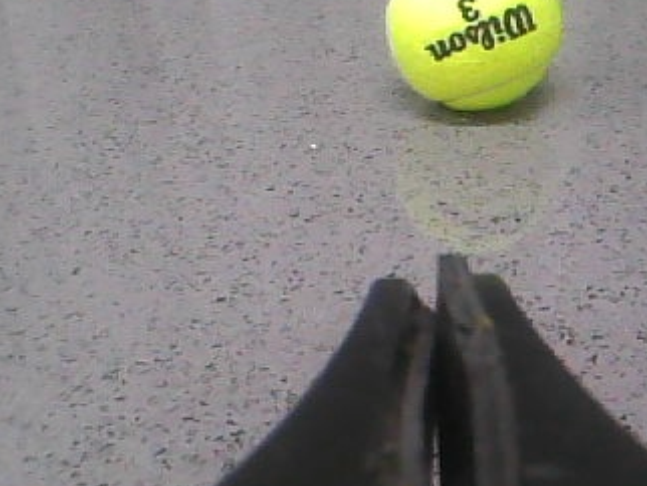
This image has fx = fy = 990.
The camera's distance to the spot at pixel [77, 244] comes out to 12.3 inches.
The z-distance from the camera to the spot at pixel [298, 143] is 14.3 inches.
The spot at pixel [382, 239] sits 11.8 inches from the camera.
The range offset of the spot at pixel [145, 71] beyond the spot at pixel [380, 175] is 4.2 inches.
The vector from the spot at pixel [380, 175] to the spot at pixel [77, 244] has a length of 3.9 inches.
